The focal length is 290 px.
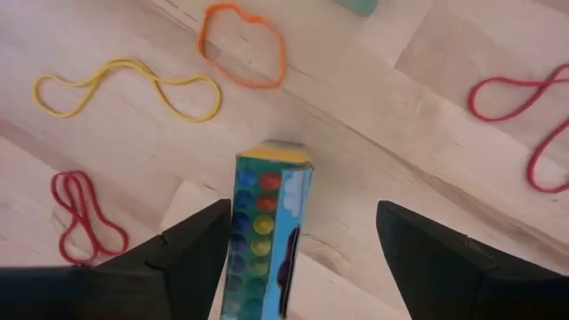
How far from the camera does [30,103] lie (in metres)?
0.21

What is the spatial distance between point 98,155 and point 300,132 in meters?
0.15

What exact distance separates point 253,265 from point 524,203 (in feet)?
0.61

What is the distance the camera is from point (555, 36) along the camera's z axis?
0.17 meters

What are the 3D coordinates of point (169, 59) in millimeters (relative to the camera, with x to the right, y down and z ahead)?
(-78, -71, 199)

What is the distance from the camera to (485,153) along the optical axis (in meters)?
0.18

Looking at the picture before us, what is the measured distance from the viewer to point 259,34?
0.19 metres

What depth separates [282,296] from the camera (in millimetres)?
112

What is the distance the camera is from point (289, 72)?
0.19m

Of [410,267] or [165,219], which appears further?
[165,219]

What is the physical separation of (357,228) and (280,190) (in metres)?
0.11

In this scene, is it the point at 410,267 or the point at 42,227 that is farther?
the point at 42,227

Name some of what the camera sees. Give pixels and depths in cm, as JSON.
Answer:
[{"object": "upright crayon box", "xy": [266, 233], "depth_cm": 10.7}]

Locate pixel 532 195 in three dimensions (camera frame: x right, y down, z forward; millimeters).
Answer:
(162, 22, 185)

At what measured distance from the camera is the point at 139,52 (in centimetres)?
20.1

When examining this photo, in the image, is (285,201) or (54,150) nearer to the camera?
(285,201)

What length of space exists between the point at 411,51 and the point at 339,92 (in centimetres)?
5.2

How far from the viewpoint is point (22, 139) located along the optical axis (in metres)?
0.22
